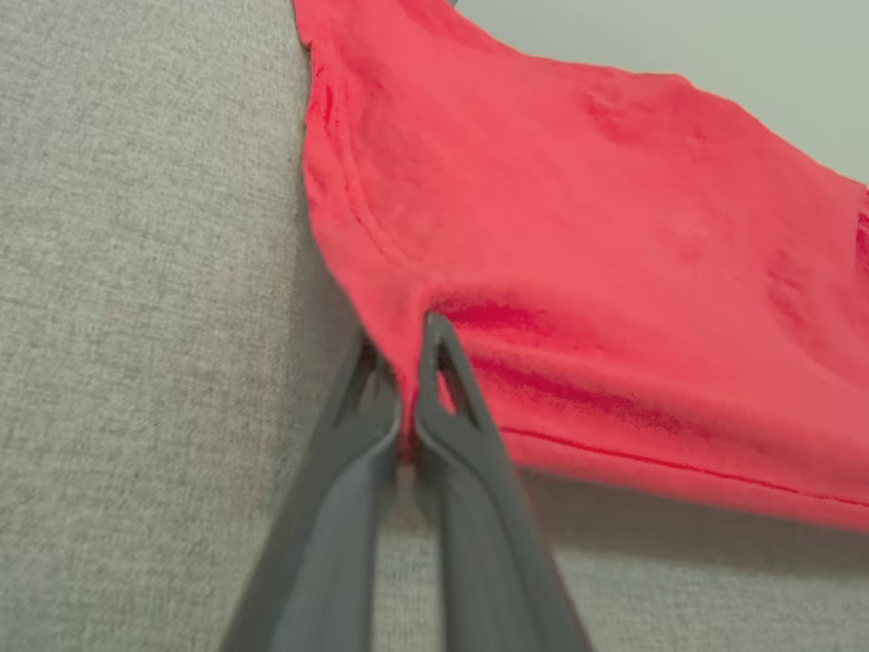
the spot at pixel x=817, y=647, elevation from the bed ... 0 mm
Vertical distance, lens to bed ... 128 mm
